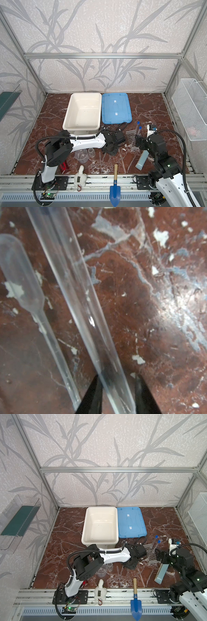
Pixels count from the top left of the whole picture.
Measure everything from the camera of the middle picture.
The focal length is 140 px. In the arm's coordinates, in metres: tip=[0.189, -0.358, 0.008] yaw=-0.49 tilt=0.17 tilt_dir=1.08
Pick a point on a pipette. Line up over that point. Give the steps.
Pipette: at (18, 271)
Going straight down, the gripper lands at: (117, 381)
Offset right in the image ≈ -0.052 m
Offset up in the image ≈ 0.068 m
Image right, in the arm's axes = (cos(yaw), sin(yaw)) = (cos(-0.49), sin(-0.49)) = (0.882, -0.471)
Image up, in the arm's axes = (-sin(yaw), cos(yaw)) = (0.471, 0.882)
Move = offset right × image right + offset up × image up = -0.052 × (0.882, -0.471) + 0.068 × (0.471, 0.882) = (-0.014, 0.084) m
New position = tip + move = (0.189, -0.358) + (-0.014, 0.084) = (0.175, -0.274) m
Distance to move = √((-0.014)² + 0.084²) = 0.085 m
Already lined up (within 0.02 m)? 0.085 ≥ 0.02, so no
